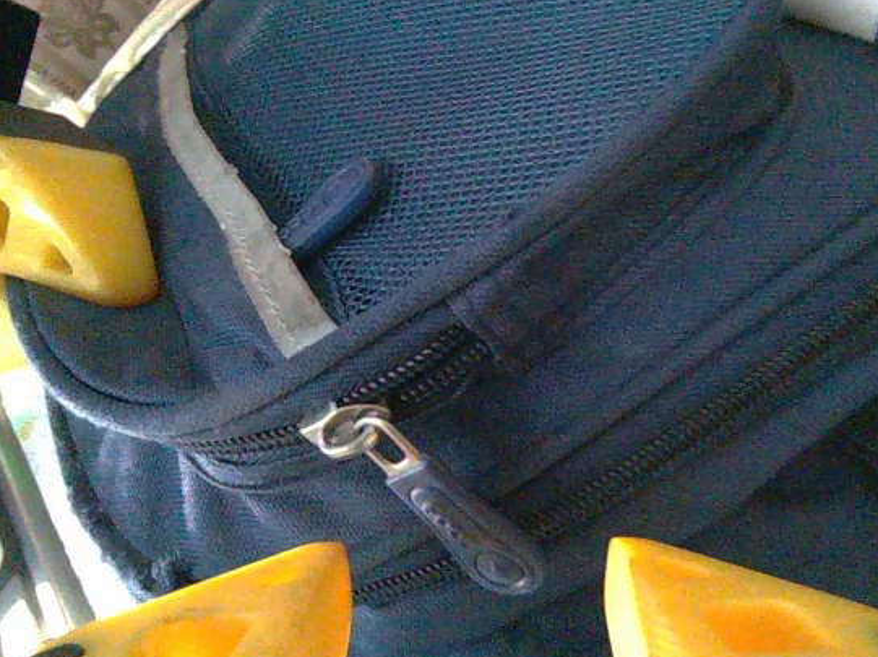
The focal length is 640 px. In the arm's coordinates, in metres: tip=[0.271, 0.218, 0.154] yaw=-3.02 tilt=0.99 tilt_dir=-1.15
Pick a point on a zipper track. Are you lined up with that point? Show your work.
Zipper track: pixel (723, 416)
Spot straight below the gripper: (478, 571)
Gap right in the image: about 0.037 m
Gap up in the image: about 0.023 m
Image right, in the arm's axes = (cos(yaw), sin(yaw)) = (cos(-3.02), sin(-3.02)) = (-0.993, -0.121)
Image up, in the arm's axes = (-sin(yaw), cos(yaw)) = (0.121, -0.993)
Move = gap right * image right + gap up * image up = 0.037 * (-0.993, -0.121) + 0.023 * (0.121, -0.993) = (-0.034, -0.027) m
Goal = tip + move = (0.271, 0.218) + (-0.034, -0.027) = (0.237, 0.191) m
Distance to move = sqrt((-0.034)^2 + (-0.027)^2) = 0.043 m
Lined up (within 0.02 m)? 0.043 >= 0.02, so no
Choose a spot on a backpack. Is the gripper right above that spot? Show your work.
Backpack: pixel (633, 274)
Spot straight below the gripper: (478, 571)
Gap right in the image: about 0.029 m
Gap up in the image: about 0.042 m
Image right, in the arm's axes = (cos(yaw), sin(yaw)) = (cos(-3.02), sin(-3.02)) = (-0.993, -0.121)
Image up, in the arm's axes = (-sin(yaw), cos(yaw)) = (0.121, -0.993)
Move = gap right * image right + gap up * image up = 0.029 * (-0.993, -0.121) + 0.042 * (0.121, -0.993) = (-0.024, -0.045) m
Goal = tip + move = (0.271, 0.218) + (-0.024, -0.045) = (0.247, 0.173) m
Distance to move = sqrt((-0.024)^2 + (-0.045)^2) = 0.051 m
Lined up (within 0.02 m)? 0.051 >= 0.02, so no
